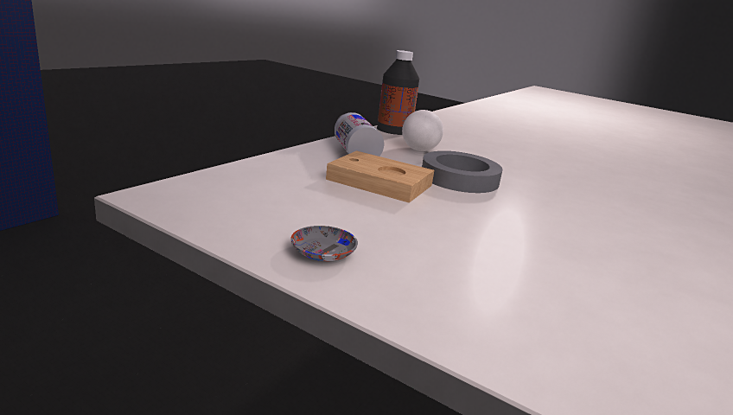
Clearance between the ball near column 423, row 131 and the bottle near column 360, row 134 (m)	0.056
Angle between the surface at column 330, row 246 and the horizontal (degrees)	0
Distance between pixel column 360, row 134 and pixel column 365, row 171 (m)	0.103
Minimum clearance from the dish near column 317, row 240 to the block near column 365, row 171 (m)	0.142
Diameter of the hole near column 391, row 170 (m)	0.036
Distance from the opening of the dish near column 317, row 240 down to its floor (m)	0.009
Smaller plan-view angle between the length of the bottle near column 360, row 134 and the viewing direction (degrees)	18
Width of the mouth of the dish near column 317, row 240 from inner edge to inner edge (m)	0.059
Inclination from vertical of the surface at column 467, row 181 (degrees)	0
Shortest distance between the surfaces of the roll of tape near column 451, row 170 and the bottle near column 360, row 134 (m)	0.059
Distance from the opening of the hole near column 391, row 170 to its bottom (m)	0.005
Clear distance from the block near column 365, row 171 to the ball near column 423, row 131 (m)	0.119
